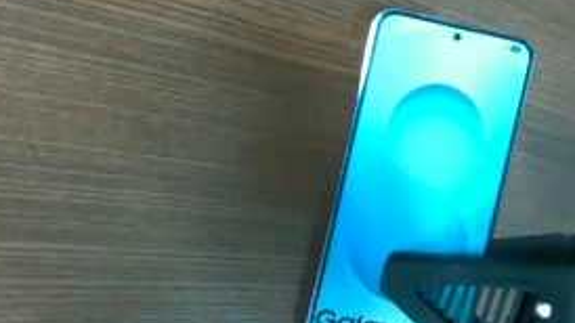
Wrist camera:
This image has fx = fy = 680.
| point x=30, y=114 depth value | 222 millimetres |
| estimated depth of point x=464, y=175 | 312 millimetres |
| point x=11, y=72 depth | 216 millimetres |
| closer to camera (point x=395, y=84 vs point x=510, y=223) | point x=395, y=84 |
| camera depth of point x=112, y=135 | 237 millimetres |
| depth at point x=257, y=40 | 256 millimetres |
